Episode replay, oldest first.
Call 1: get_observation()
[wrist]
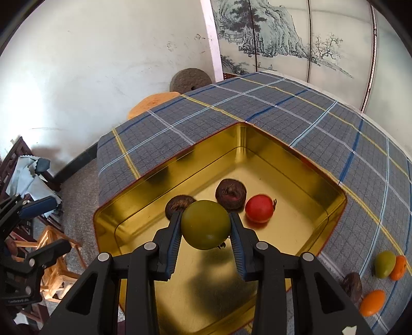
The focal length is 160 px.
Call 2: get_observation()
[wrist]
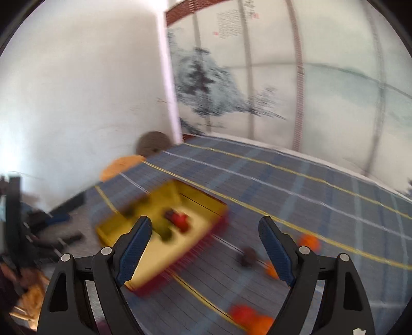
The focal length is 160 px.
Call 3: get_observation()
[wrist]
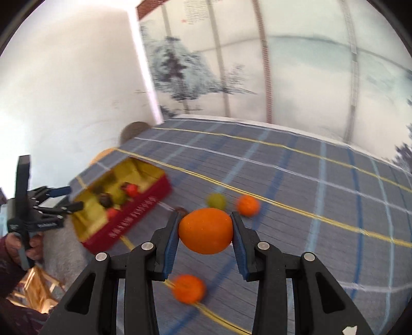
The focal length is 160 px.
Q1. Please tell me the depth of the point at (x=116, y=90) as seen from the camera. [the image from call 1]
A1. 116.5 cm

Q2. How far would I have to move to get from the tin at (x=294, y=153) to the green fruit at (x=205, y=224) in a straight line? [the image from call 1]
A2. 13.3 cm

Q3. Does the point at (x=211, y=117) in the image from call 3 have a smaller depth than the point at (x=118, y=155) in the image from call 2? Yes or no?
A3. Yes

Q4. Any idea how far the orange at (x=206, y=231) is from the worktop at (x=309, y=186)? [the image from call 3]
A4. 29.4 cm

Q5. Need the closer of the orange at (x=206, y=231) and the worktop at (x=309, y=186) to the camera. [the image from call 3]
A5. The orange

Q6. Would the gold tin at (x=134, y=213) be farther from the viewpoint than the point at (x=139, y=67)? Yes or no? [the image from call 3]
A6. No

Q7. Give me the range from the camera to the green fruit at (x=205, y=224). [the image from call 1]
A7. 10.0 cm

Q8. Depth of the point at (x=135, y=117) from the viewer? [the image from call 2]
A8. 157.7 cm

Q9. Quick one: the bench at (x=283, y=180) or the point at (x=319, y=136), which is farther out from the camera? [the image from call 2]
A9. The point at (x=319, y=136)

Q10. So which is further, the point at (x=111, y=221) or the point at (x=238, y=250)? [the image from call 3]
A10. The point at (x=111, y=221)

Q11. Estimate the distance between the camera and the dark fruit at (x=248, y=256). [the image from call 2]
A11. 22.3 cm

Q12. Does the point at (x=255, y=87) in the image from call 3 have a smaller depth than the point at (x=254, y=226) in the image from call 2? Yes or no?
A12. No

